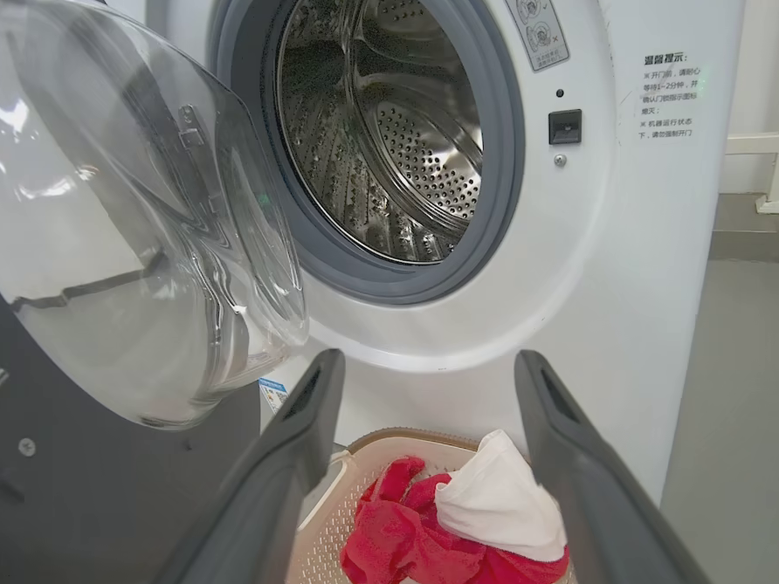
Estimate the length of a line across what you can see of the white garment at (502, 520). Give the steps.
Real span: about 11.7 cm
Opposite edges: (463, 466), (530, 558)
Span in pixels = sqrt((530 - 463)^2 + (558 - 466)^2) = 114 px
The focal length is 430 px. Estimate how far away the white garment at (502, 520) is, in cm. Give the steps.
Depth = focal length * real span / span in pixels = 430 * 11.7 / 114 = 44.1 cm
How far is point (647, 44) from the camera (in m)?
0.242
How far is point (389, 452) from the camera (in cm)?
56.7
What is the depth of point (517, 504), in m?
0.444
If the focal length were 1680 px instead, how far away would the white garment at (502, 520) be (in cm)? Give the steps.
Depth = focal length * real span / span in pixels = 1680 * 11.7 / 114 = 172.4 cm
